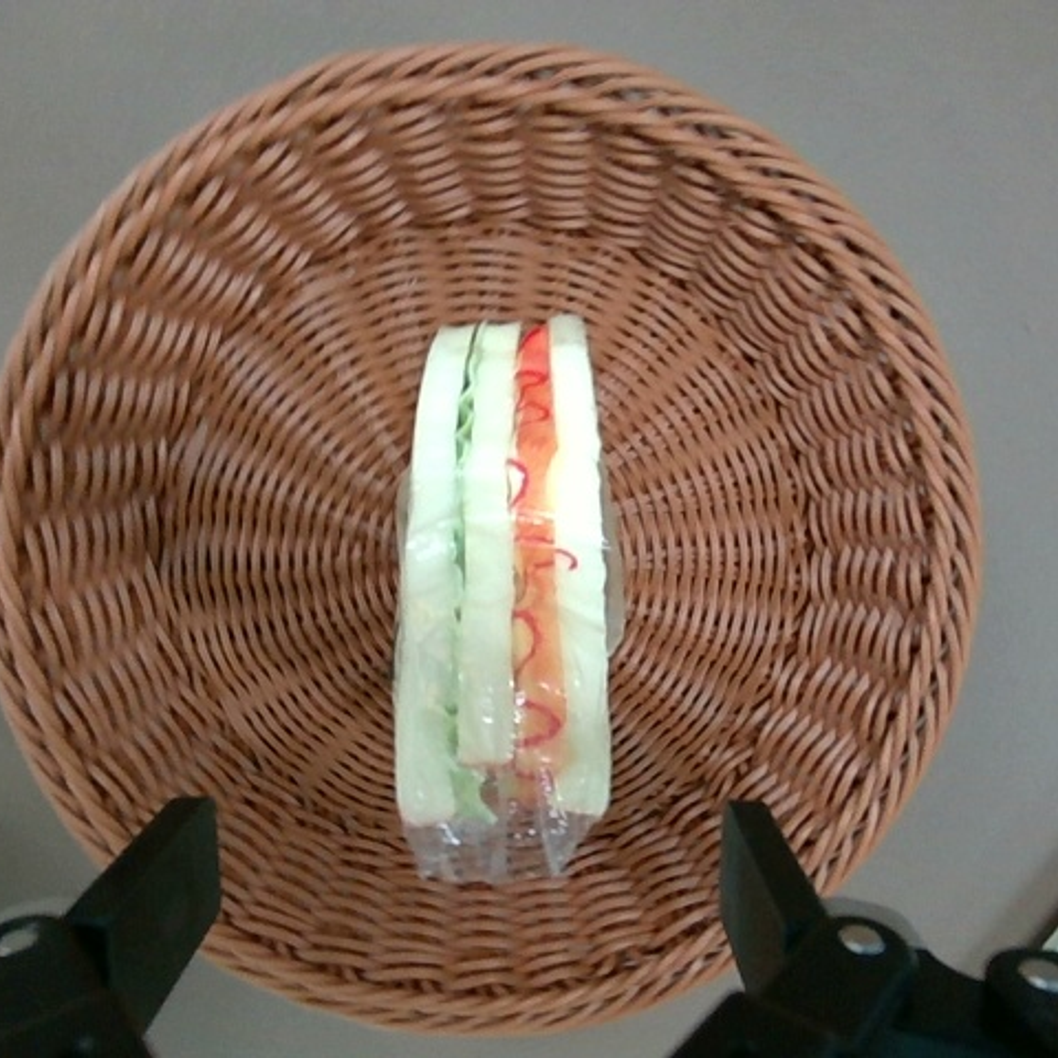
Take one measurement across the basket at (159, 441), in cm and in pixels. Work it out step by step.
True span ~ 28.7 cm
Opposite edges: (96, 216), (863, 856)
Apparent span = sqrt((863 - 96)**2 + (856 - 216)**2) = 999 px
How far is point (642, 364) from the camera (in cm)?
27.7
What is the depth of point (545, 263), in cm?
27.5
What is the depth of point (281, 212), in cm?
25.1
